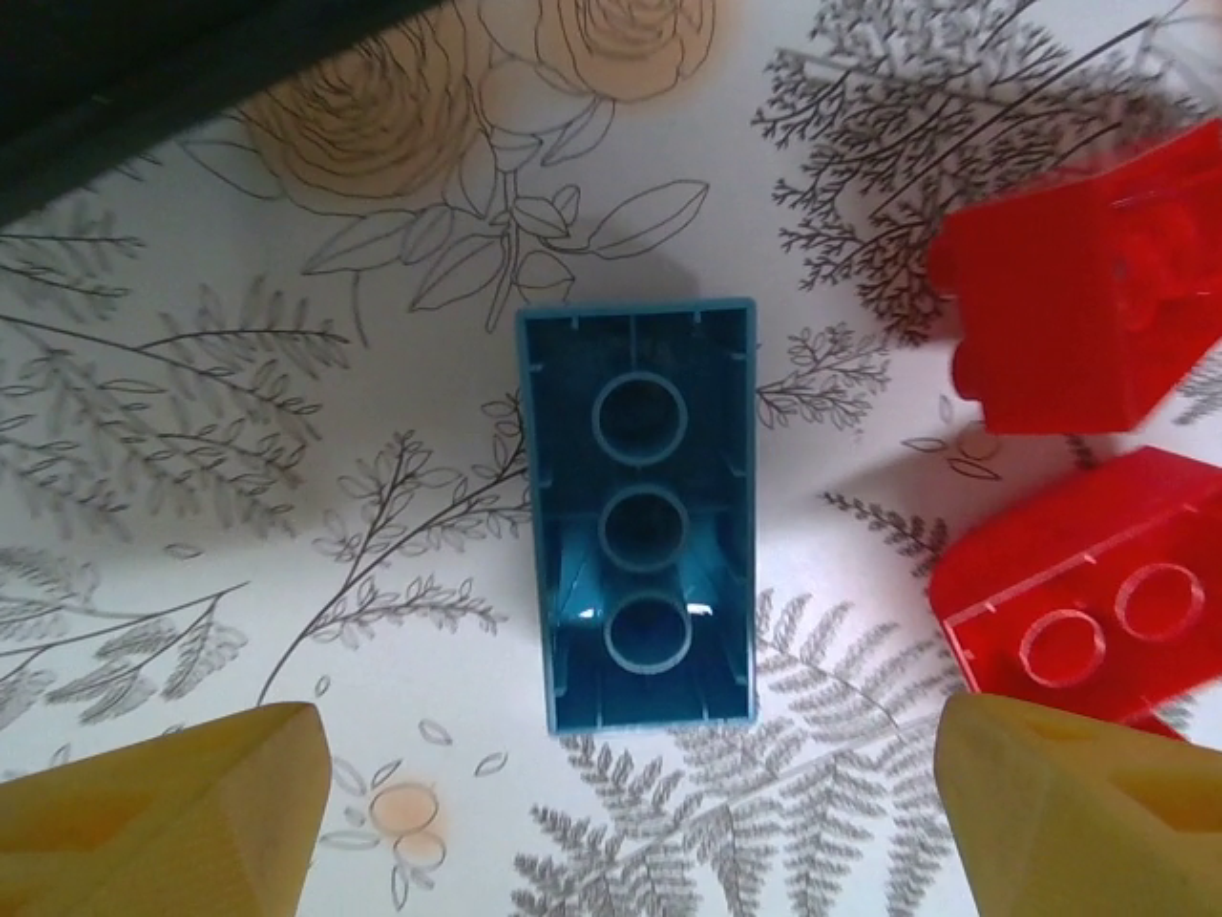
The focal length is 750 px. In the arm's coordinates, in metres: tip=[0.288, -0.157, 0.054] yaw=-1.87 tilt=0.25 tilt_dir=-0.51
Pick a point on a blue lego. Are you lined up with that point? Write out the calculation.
Blue lego: pixel (640, 516)
Where the gripper would land: (624, 668)
Gap right in the image: about 0.003 m
Gap up in the image: about 0.022 m
Image right, in the arm's axes = (cos(yaw), sin(yaw)) = (cos(-1.87), sin(-1.87)) = (-0.295, -0.956)
Image up, in the arm's axes = (-sin(yaw), cos(yaw)) = (0.956, -0.295)
Move = gap right * image right + gap up * image up = 0.003 * (-0.295, -0.956) + 0.022 * (0.956, -0.295) = (0.020, -0.009) m
Goal = tip + move = (0.288, -0.157) + (0.020, -0.009) = (0.308, -0.166) m
Length of the move = sqrt(0.020^2 + (-0.009)^2) = 0.022 m
Lined up (within 0.02 m)? 0.022 >= 0.02, so no
